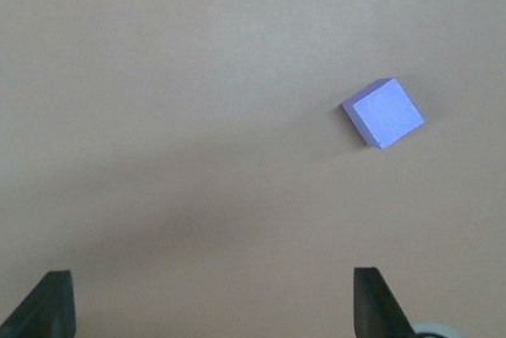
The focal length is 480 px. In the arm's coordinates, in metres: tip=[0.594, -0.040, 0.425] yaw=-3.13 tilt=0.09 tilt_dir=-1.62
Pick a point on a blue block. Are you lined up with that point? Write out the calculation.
Blue block: at (382, 111)
Going straight down, the gripper lands at: (232, 140)
Error right in the image ~ 0.170 m
Error up in the image ~ 0.037 m
Image right, in the arm's axes = (cos(yaw), sin(yaw)) = (cos(-3.13), sin(-3.13)) = (-1.000, -0.012)
Image up, in the arm's axes = (-sin(yaw), cos(yaw)) = (0.012, -1.000)
Move = error right * image right + error up * image up = 0.170 * (-1.000, -0.012) + 0.037 * (0.012, -1.000) = (-0.170, -0.039) m
Target = tip + move = (0.594, -0.040) + (-0.170, -0.039) = (0.424, -0.079) m
Length of the move = sqrt((-0.170)**2 + (-0.039)**2) = 0.174 m
Lined up (within 0.02 m)? 0.174 >= 0.02, so no
